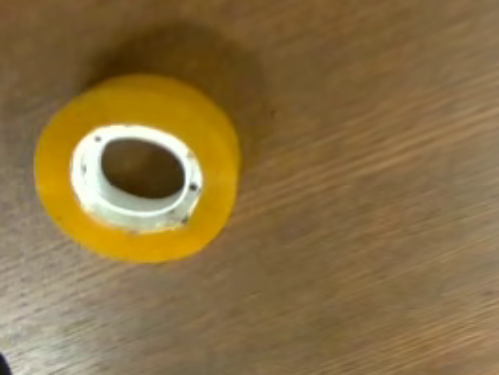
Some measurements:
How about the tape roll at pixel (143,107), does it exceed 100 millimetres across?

no

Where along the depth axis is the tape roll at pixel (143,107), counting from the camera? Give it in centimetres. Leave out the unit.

16.9

